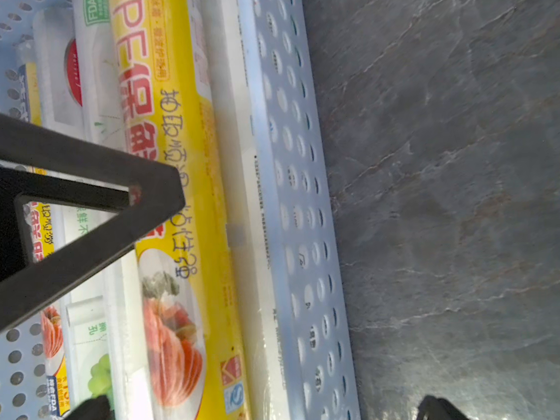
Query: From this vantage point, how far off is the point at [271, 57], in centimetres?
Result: The point at [271, 57] sits about 12.6 centimetres away.
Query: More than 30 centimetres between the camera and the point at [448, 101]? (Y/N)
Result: N
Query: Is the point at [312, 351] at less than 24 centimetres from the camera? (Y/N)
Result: Y
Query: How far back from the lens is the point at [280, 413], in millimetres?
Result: 137 millimetres or so.
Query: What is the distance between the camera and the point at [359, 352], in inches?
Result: Its depth is about 6.8 inches.
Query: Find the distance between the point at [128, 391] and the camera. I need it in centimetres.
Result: Depth: 18.2 centimetres.
